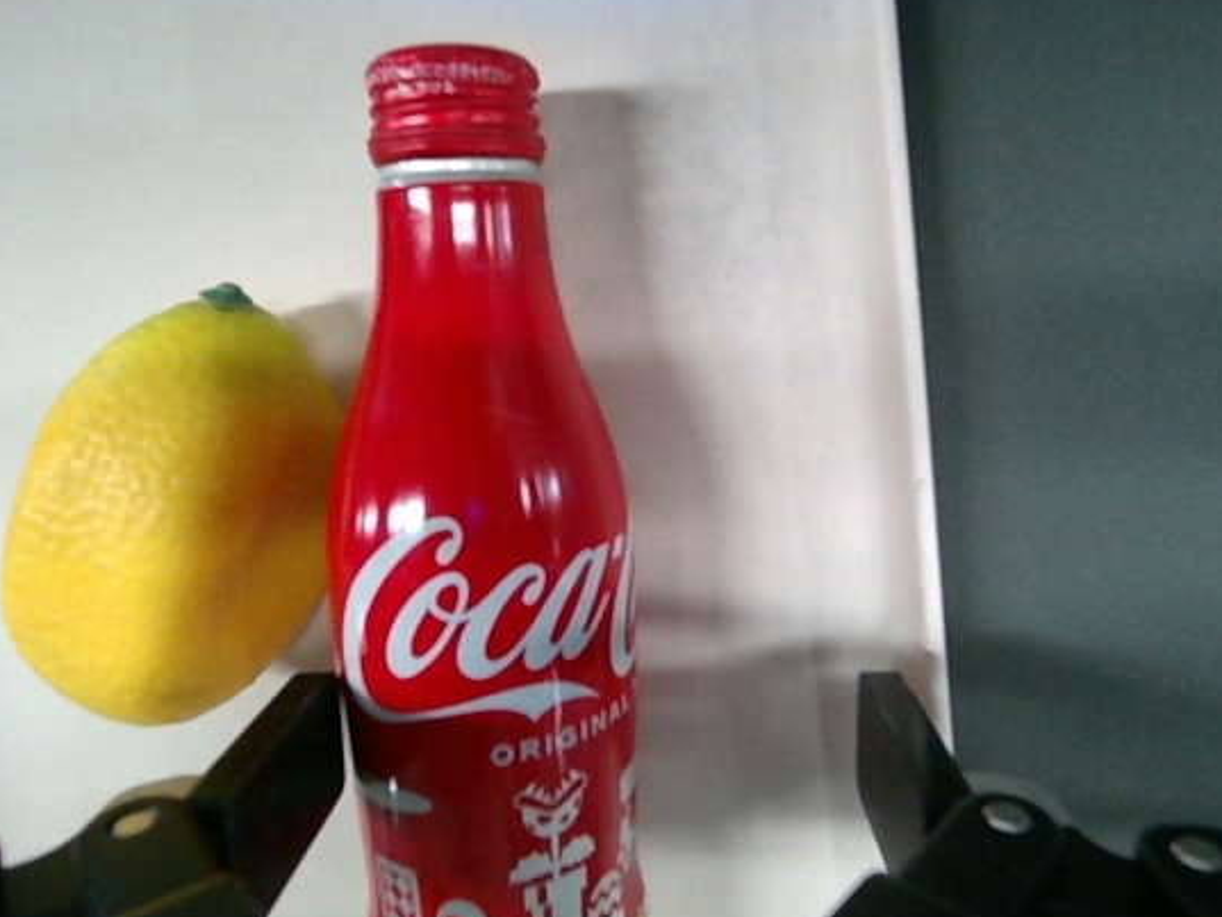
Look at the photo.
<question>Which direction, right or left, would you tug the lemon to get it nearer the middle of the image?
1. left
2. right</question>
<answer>2</answer>
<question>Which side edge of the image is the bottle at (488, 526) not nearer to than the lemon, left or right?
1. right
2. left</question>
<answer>2</answer>
